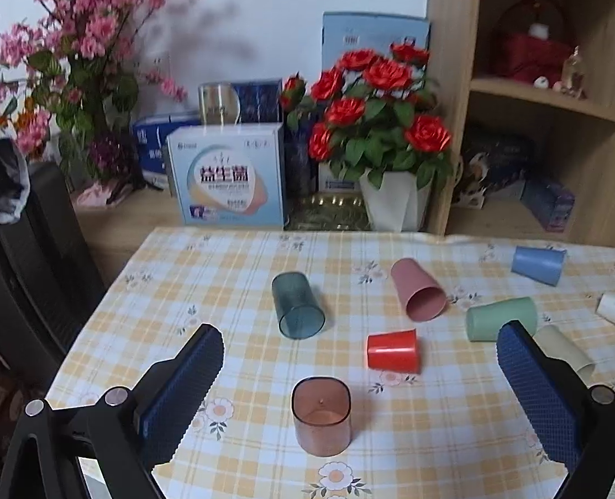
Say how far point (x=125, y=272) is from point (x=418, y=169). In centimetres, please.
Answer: A string stretched from point (x=125, y=272) to point (x=418, y=169) would measure 62.5 centimeters.
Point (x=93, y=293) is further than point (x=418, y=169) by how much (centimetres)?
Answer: Compared with point (x=418, y=169), point (x=93, y=293) is farther from the lens by 25.4 centimeters.
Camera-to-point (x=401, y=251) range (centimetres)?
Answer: Along the camera's viewing axis, point (x=401, y=251) is 68.0 centimeters out.
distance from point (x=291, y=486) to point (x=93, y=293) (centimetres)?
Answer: distance from point (x=291, y=486) to point (x=93, y=293) is roughly 77.5 centimeters
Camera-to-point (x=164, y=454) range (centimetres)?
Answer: The camera sees point (x=164, y=454) at a depth of 7.4 centimeters.
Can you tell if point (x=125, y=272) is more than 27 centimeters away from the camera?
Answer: Yes
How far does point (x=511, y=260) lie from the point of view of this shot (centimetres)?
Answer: Seen from the camera, point (x=511, y=260) lies at a depth of 64.2 centimeters.
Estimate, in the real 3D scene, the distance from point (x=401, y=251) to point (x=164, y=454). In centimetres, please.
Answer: distance from point (x=401, y=251) to point (x=164, y=454) is roughly 65.1 centimeters
